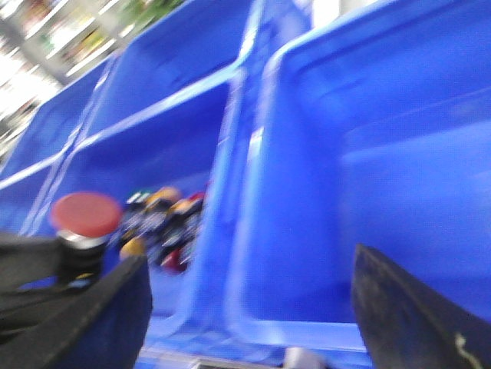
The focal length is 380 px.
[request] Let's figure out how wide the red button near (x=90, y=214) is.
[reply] 3.8 centimetres
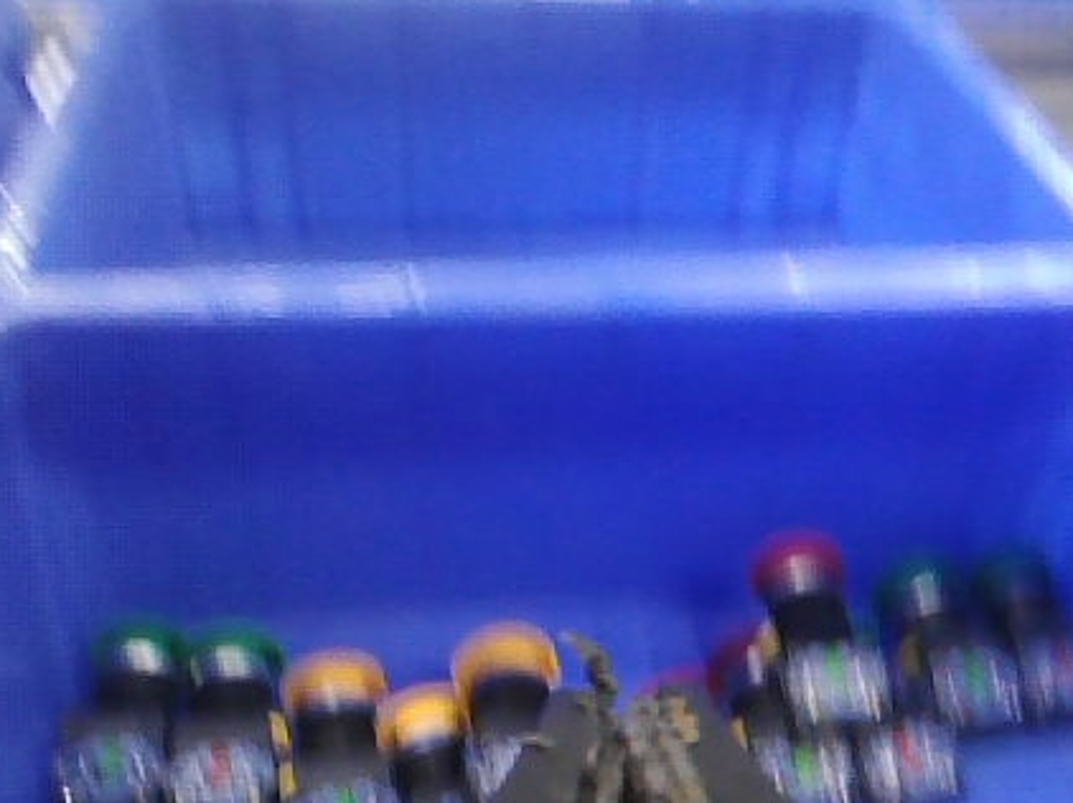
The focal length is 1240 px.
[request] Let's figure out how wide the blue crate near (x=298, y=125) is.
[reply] 14.3 centimetres
